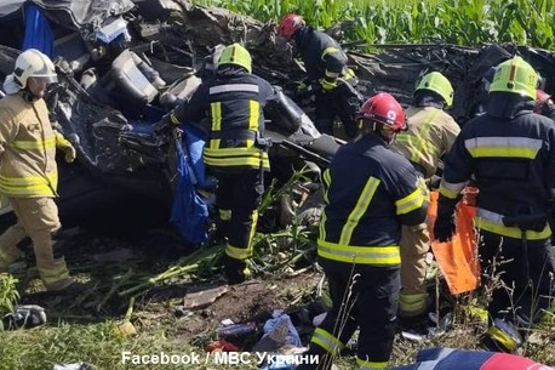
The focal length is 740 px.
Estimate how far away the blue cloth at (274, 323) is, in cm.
471.1
